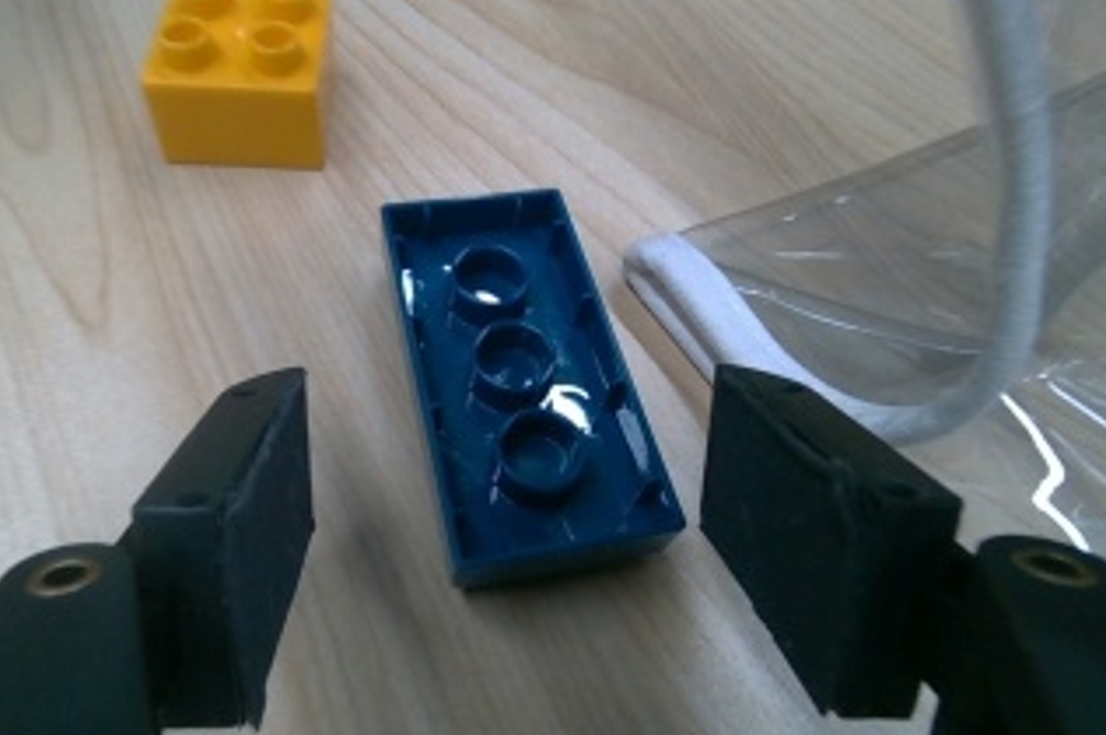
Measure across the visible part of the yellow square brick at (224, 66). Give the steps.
Physical size ~ 3.1 cm
Edges: (145, 63), (320, 70)
Size in pixels = sqrt((320 - 145)**2 + (70 - 63)**2) = 175 px
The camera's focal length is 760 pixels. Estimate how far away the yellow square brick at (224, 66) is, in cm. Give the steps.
Distance from the camera = focal length * physical size / size in pixels = 760 * 3.1 / 175 = 13.5 cm
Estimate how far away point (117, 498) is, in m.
0.112
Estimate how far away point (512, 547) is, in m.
0.102
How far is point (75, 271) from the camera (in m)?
0.134
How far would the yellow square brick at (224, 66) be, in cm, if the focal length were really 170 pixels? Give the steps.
Distance from the camera = focal length * physical size / size in pixels = 170 * 3.1 / 175 = 3.0 cm
